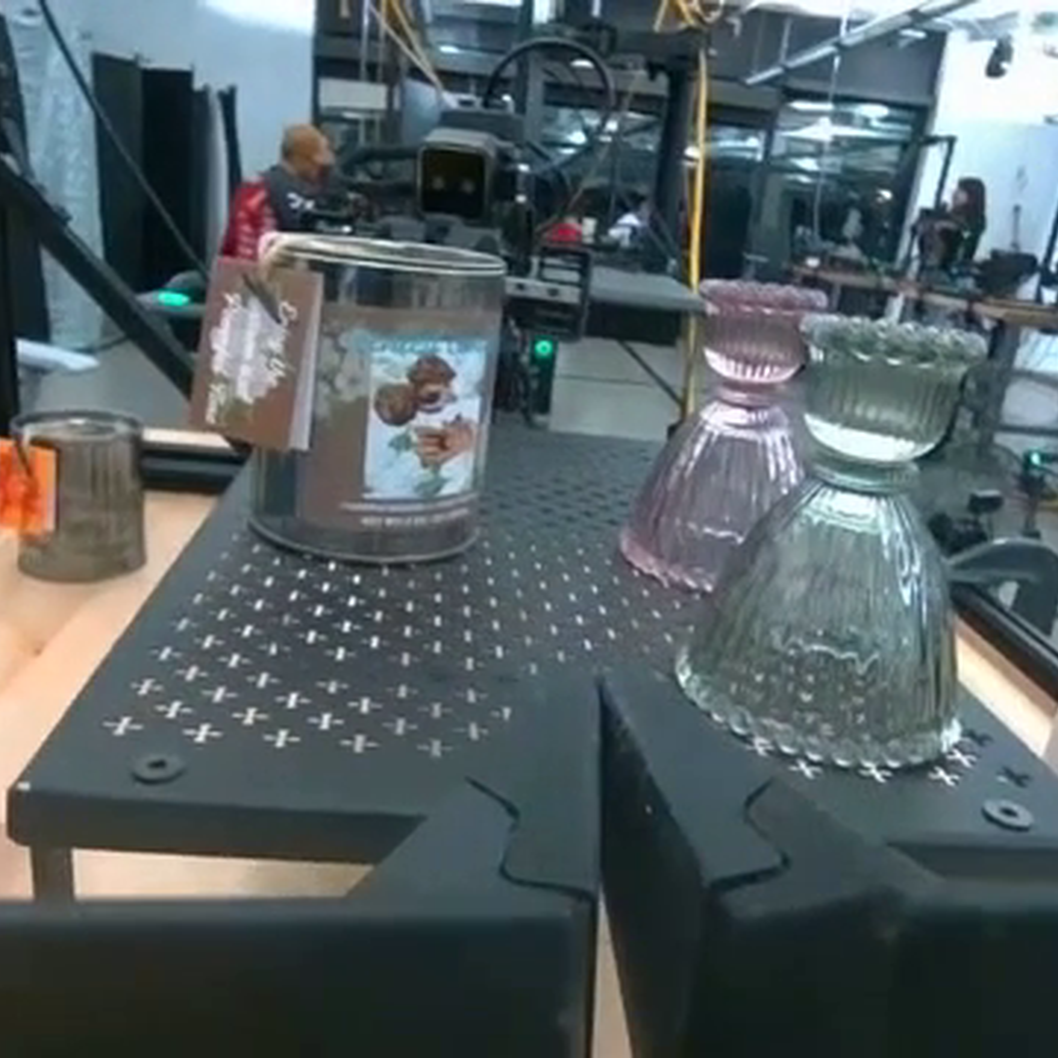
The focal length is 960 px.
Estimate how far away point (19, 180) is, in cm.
67.5
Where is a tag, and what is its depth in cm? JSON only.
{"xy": [19, 474], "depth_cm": 54.7}
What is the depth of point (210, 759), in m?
0.187
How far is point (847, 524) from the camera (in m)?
0.214
